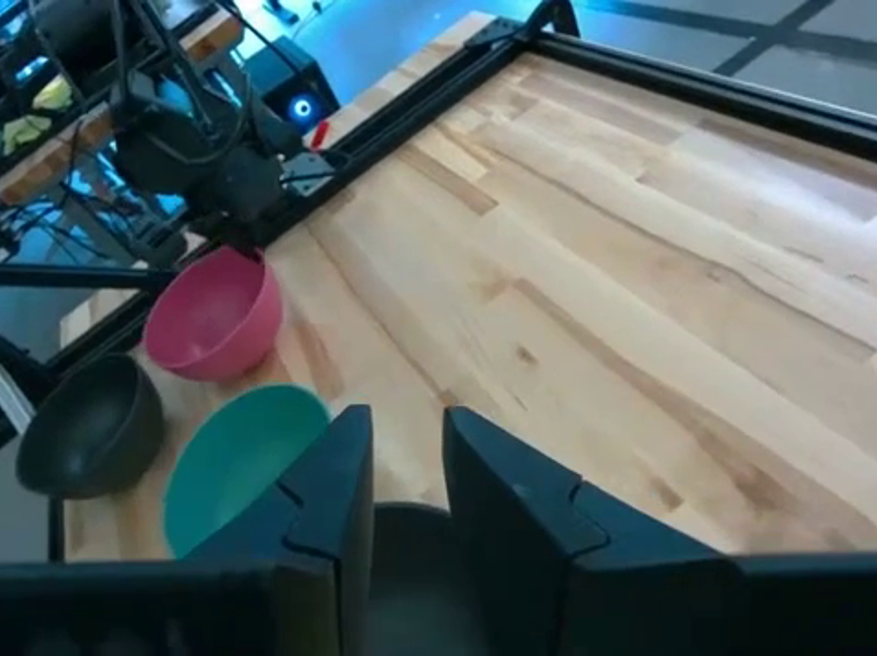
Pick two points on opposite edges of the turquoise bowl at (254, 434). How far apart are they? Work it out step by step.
Real size ≈ 14.0 cm
Opposite edges: (164, 526), (302, 388)
Apparent size = √((302 − 164)² + (526 − 388)²) = 195 px
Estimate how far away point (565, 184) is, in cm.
56.1
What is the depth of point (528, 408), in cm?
43.3
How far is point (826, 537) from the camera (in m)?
0.306
